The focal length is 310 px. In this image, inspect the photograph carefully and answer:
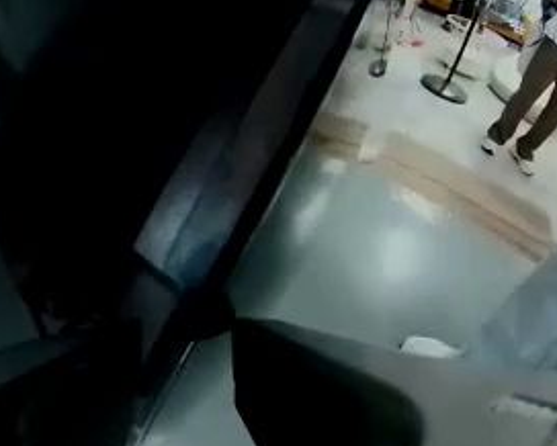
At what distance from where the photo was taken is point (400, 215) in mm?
1027

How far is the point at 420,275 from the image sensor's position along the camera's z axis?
90.0 cm

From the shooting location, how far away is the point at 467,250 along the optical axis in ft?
3.340

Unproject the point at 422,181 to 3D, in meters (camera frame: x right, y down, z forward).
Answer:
(0.558, -0.148, 1.196)

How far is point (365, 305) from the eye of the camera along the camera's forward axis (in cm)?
79.9

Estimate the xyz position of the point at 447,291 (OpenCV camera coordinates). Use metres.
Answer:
(0.486, 0.200, 0.891)

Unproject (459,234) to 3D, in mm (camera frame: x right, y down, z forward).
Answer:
(621, 50, 1058)

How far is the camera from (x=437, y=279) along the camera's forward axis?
90.8 cm

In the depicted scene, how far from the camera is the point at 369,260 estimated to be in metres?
0.884

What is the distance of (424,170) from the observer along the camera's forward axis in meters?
1.253

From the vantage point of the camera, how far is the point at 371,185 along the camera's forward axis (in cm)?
107.7

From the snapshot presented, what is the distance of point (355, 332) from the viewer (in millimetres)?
750
